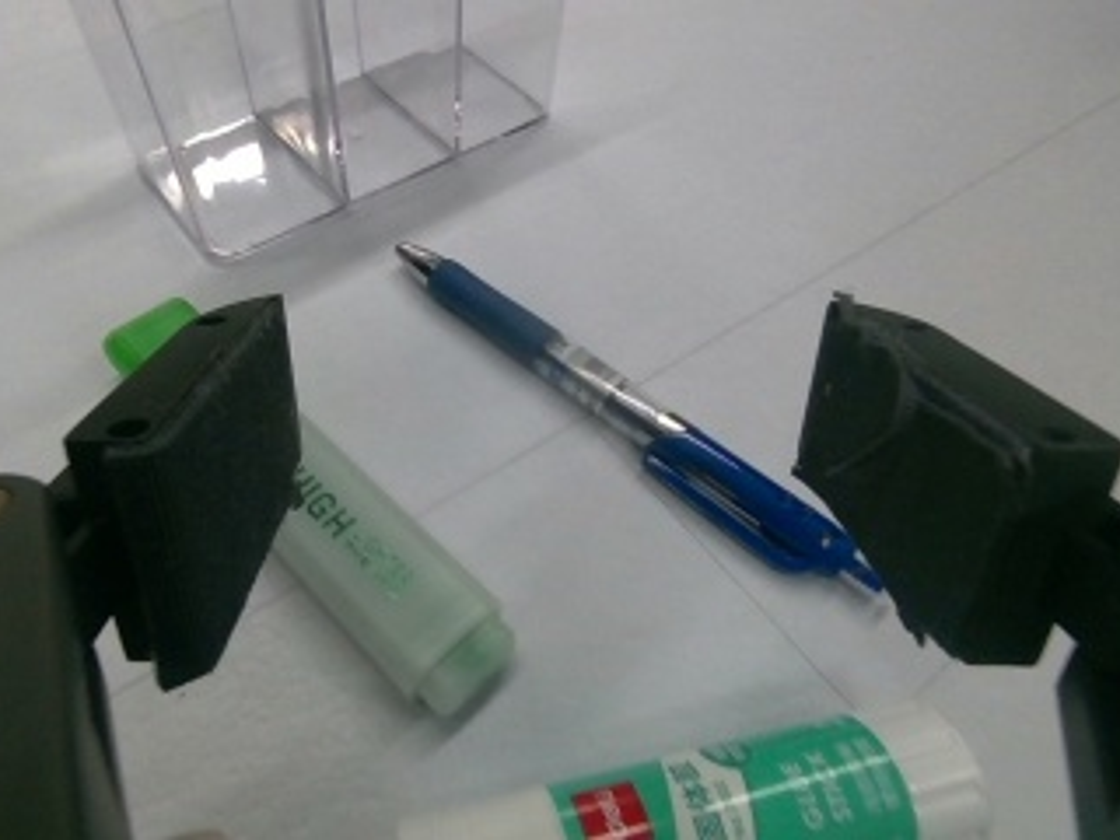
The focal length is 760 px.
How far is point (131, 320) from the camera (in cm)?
18.4
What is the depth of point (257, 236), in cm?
22.1
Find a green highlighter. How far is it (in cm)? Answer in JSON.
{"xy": [372, 561], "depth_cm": 15.1}
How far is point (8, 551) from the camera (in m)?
0.065
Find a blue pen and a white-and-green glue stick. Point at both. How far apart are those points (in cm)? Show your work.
Blue pen: at (635, 421), depth ≈ 18.2 cm
White-and-green glue stick: at (740, 796), depth ≈ 12.2 cm
Offset across the image ≈ 6.1 cm
Depth offset = 18.2 − 12.2 = 6.0 cm
Straight-line distance = √(offset across the image² + depth offset²) = √(6.1² + 6.0²) = 8.6 cm
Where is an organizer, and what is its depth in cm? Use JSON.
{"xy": [320, 106], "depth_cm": 20.0}
